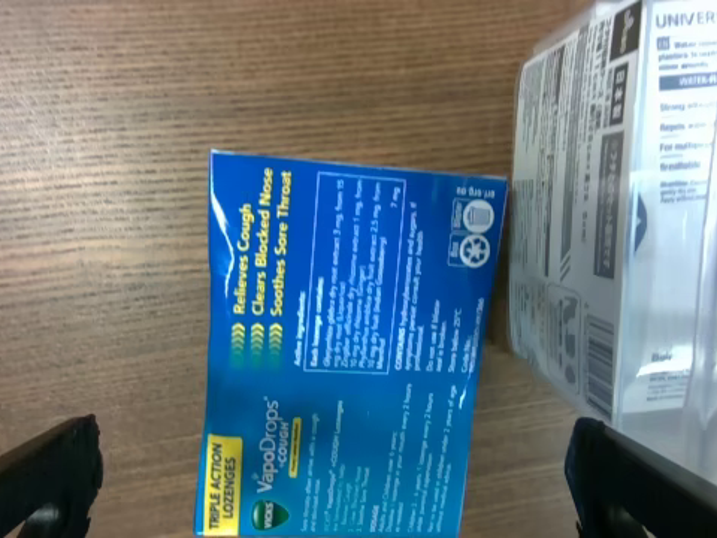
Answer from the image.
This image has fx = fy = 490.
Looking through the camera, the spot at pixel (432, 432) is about 5.6 in away.
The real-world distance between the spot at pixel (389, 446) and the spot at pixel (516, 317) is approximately 2.4 in.
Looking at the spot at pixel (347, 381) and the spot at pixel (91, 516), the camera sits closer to the spot at pixel (347, 381).
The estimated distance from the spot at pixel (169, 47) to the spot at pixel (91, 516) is 6.3 in.
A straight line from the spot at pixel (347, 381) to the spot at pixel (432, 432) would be 1.2 in long.
